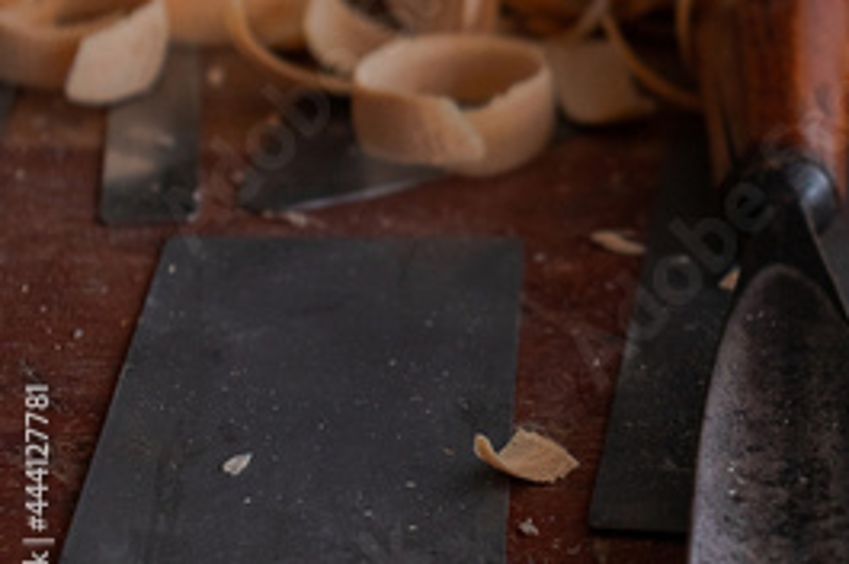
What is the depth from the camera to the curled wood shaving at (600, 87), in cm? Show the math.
Edge pixels: (557, 101), (653, 101)
True size across the line of sight ≈ 1.8 cm
Size in pixels = 653 - 557 = 96 px
Focal length ≈ 3230 px
Distance from the camera = focal length × true size / size in pixels = 3230 × 1.8 / 96 = 60.6 cm
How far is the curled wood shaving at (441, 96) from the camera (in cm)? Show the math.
Edge pixels: (350, 102), (555, 102)
True size across the line of sight ≈ 3.7 cm
Size in pixels = 555 - 350 = 205 px
Distance from the camera = focal length × true size / size in pixels = 3230 × 3.7 / 205 = 58.3 cm
